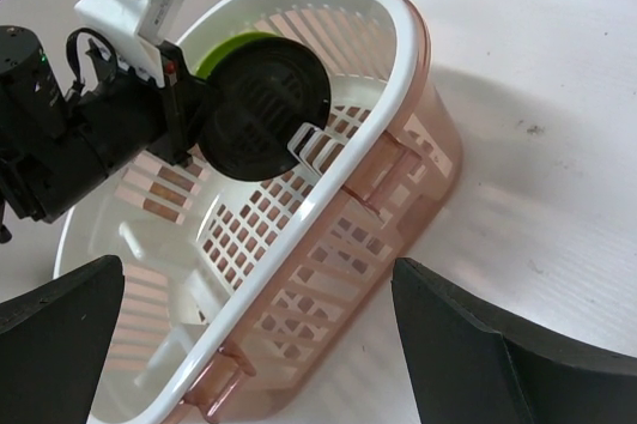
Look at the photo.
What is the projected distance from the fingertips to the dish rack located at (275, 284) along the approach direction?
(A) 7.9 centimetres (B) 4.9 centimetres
(A) 7.9 centimetres
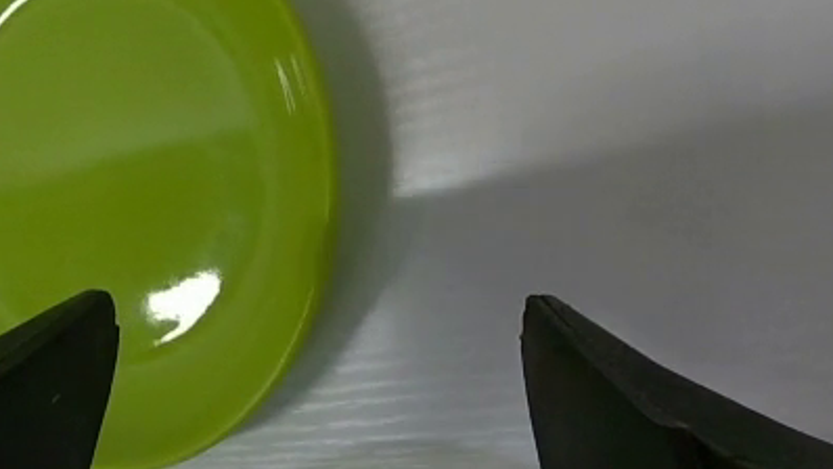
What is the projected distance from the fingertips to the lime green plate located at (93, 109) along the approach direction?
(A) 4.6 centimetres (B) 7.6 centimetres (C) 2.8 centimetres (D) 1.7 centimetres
(B) 7.6 centimetres
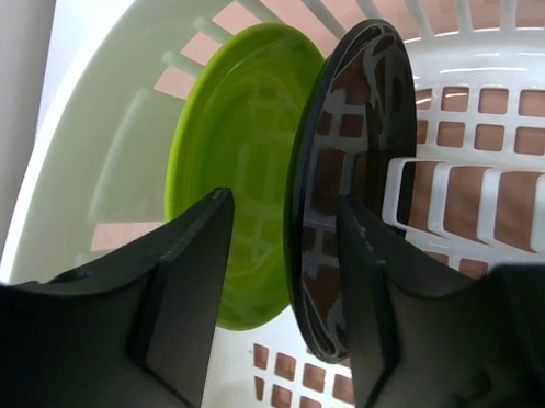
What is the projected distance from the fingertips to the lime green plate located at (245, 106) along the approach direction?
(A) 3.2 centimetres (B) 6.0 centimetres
(B) 6.0 centimetres
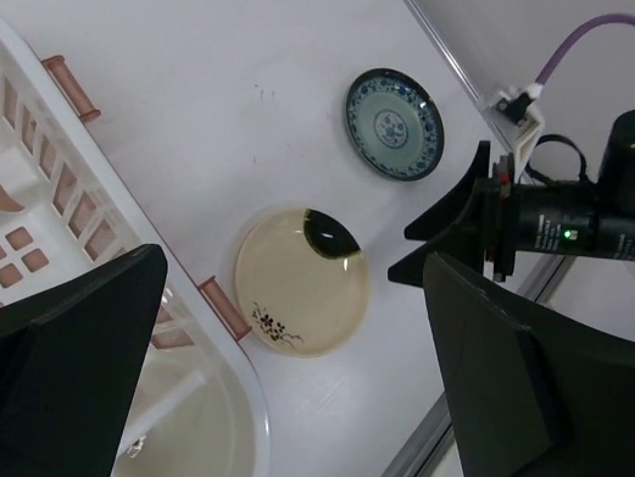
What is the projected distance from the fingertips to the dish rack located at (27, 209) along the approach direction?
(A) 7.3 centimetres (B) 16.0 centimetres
(B) 16.0 centimetres
